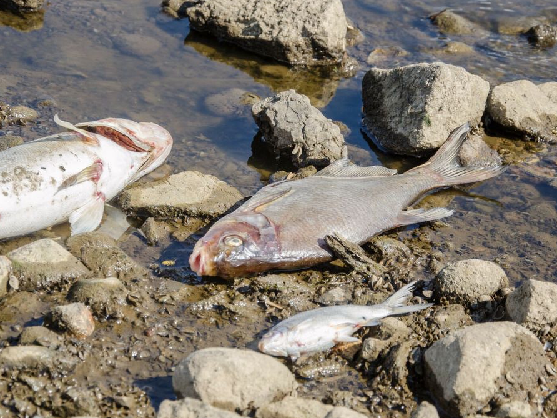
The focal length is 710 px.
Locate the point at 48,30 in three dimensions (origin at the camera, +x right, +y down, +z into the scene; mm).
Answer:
(-3408, -2635, 10538)

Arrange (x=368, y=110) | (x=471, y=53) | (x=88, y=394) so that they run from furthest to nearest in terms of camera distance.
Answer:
1. (x=471, y=53)
2. (x=368, y=110)
3. (x=88, y=394)

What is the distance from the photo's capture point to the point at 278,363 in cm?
491

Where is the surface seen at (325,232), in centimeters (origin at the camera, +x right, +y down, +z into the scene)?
(43, 21, 652)

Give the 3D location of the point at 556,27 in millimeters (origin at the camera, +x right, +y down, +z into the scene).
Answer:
(4697, -3074, 11937)

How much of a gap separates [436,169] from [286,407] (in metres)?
3.98

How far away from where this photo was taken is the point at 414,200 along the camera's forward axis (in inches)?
302

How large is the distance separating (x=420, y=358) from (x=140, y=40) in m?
7.02

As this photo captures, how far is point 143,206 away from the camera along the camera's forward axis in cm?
694

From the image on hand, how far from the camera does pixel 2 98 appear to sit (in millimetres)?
8637

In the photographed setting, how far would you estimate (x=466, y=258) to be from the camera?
22.4 ft

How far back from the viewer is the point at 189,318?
5.75 m

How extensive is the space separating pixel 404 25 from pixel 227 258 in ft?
23.0

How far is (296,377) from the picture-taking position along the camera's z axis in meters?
5.26

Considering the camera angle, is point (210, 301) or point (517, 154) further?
point (517, 154)

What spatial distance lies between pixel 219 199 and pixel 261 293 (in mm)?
1390

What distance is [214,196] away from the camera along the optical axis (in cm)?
713

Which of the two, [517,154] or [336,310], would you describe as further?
[517,154]

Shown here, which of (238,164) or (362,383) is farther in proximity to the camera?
(238,164)

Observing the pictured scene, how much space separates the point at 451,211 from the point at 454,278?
4.54 feet

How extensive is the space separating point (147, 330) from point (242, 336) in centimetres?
75

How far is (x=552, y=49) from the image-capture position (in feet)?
36.9

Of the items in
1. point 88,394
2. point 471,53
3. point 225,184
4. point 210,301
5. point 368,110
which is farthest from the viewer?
point 471,53
